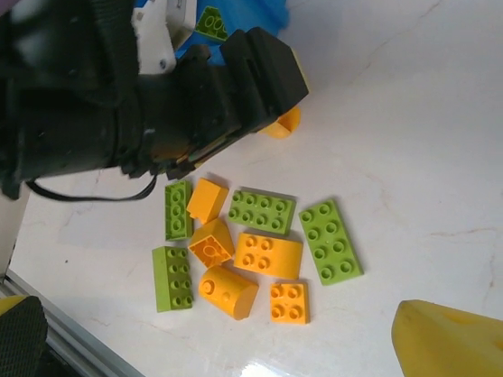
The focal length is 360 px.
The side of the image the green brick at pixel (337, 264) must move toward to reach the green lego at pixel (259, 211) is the left.
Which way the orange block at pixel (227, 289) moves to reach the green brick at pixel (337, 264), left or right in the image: right.
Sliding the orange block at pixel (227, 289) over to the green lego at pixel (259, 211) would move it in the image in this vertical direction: up.
